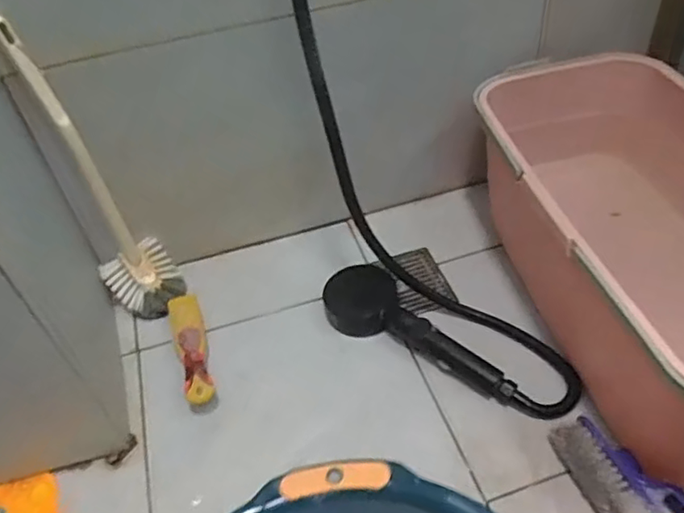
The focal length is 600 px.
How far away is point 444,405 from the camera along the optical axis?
2.104 feet

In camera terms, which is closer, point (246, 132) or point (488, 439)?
point (488, 439)

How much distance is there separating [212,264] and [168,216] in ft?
0.29

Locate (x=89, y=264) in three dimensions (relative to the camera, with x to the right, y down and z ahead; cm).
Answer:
(-30.6, 0.9, 73.6)

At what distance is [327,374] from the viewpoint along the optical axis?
0.69 meters

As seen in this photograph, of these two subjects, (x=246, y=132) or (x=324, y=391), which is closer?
(x=324, y=391)

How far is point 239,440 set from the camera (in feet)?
2.09

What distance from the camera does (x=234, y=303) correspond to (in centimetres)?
85.7

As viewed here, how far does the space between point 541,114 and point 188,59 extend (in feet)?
1.46

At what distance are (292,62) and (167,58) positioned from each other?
146mm

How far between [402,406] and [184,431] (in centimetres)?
23.3

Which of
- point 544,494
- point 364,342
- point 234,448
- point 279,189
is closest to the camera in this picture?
point 544,494

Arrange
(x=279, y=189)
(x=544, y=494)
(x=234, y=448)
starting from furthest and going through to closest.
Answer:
1. (x=279, y=189)
2. (x=234, y=448)
3. (x=544, y=494)

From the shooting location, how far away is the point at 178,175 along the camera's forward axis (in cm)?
78.9

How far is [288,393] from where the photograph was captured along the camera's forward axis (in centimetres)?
67.4

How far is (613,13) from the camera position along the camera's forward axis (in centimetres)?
79.2

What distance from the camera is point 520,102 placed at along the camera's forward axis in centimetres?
76.2

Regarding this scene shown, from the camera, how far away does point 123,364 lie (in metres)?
0.71

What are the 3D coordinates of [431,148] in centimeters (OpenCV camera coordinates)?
(12.7, -15.4, 85.2)

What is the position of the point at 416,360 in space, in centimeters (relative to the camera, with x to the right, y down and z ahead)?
(8.4, 11.7, 67.6)

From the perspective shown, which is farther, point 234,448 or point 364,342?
point 364,342

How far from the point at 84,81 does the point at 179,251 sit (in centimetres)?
24.9

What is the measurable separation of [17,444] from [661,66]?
2.795ft
